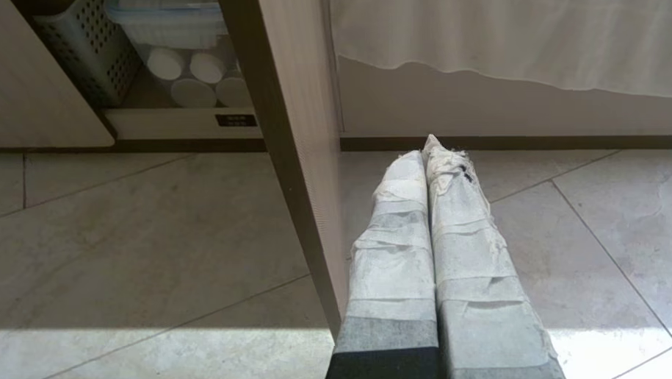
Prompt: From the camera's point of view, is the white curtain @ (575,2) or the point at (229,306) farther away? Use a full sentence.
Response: In terms of distance to the camera, between the point at (229,306) and the white curtain @ (575,2) the larger belongs to the point at (229,306).

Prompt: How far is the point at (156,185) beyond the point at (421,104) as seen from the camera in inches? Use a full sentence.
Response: Subtracting the depth of the point at (421,104) from that of the point at (156,185) gives 5.4 in.

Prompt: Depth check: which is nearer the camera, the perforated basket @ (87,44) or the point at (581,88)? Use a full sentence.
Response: Looking at the perforated basket @ (87,44) and the point at (581,88), what sits nearer the lens is the point at (581,88).

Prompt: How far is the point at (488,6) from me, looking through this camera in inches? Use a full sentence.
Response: Judging by eye, the point at (488,6) is 24.9 in from the camera.

